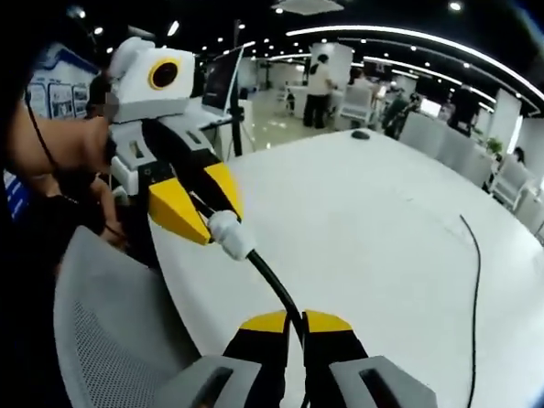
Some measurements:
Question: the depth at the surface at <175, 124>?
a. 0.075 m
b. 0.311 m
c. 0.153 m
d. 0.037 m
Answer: c

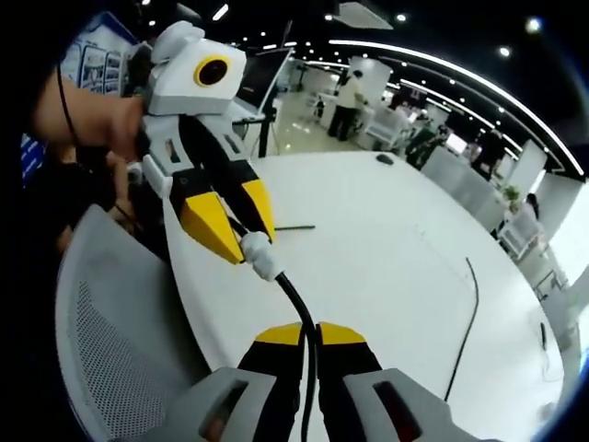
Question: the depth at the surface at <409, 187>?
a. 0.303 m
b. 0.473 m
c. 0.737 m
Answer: c

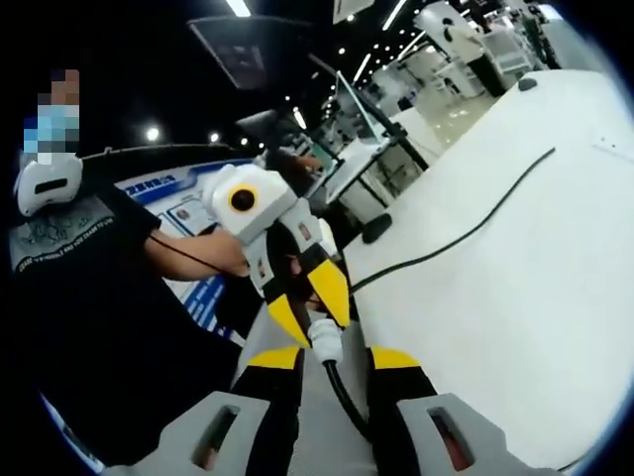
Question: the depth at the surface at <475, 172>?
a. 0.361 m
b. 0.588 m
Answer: a

